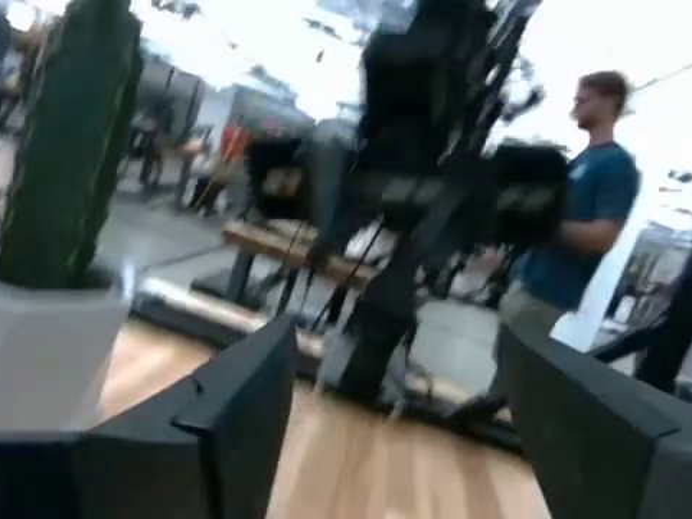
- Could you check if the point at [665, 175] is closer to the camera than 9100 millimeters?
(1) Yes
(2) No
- 1
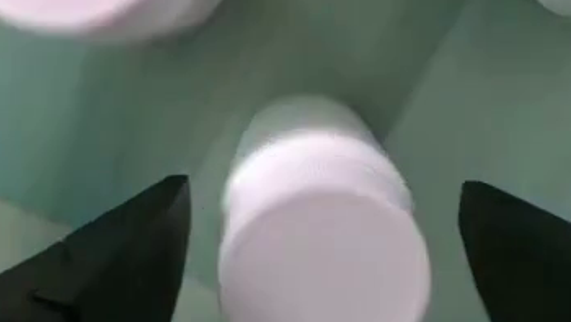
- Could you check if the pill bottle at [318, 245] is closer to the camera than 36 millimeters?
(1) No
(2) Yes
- 1
